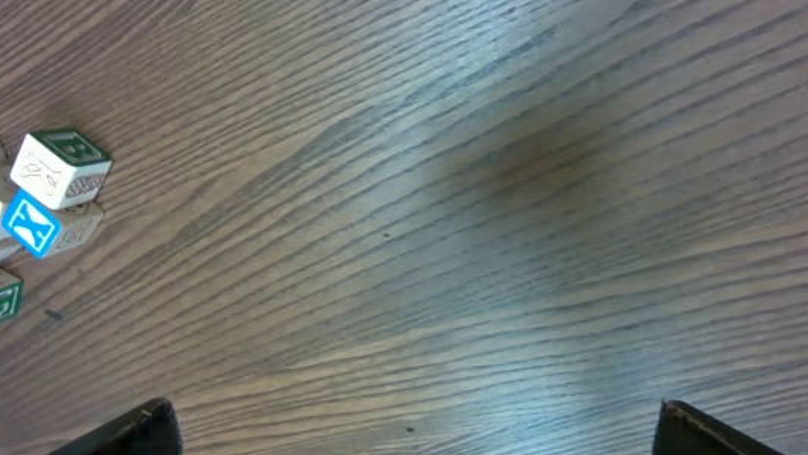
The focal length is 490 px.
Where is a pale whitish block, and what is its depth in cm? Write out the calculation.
Pixel: (62, 166)
Edges: (41, 202), (78, 132)
Size in pixels = sqrt((78 - 41)^2 + (202 - 132)^2) = 79 px
Real size: about 4.3 cm
Depth = focal length * real size / size in pixels = 490 * 4.3 / 79 = 26.7 cm
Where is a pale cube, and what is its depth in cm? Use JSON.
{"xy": [49, 231], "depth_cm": 26.6}
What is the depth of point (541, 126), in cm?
22.9
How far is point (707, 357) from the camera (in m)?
0.25
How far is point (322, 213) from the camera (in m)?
0.26
